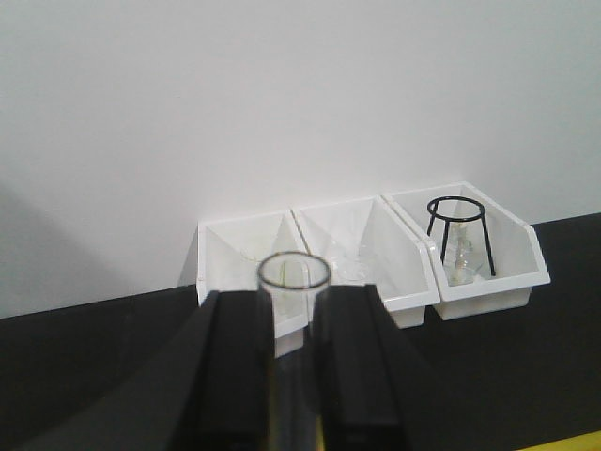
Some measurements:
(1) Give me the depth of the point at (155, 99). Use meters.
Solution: About 0.670 m.
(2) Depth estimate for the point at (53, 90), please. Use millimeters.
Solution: About 640 mm.
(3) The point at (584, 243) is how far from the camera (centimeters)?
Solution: About 81.0 cm.
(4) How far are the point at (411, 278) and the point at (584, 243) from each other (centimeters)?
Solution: About 36.9 cm.
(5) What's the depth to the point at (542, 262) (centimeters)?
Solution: About 64.5 cm.
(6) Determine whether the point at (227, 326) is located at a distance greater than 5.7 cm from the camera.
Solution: Yes.
